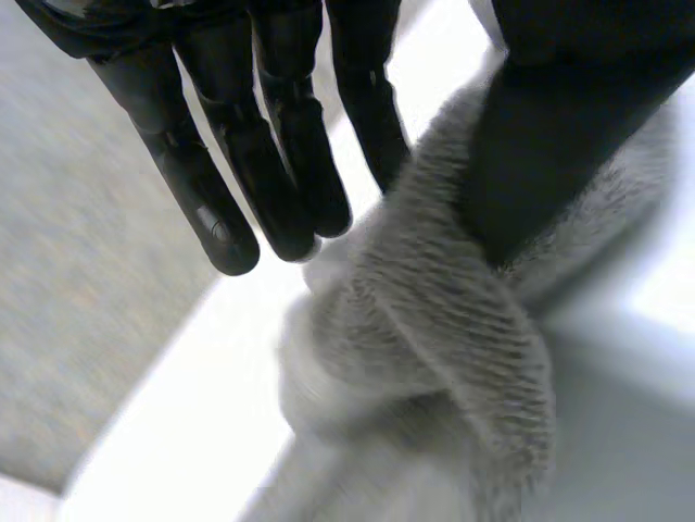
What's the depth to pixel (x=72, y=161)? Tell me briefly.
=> It's 59 cm away.
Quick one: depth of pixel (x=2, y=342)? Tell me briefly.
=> Roughly 58 cm from the viewpoint.
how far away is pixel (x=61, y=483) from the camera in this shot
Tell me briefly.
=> Maybe 63 cm.
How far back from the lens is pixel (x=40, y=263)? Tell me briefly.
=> Its depth is about 59 cm.
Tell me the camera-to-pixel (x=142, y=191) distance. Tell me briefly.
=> 64 cm from the camera.
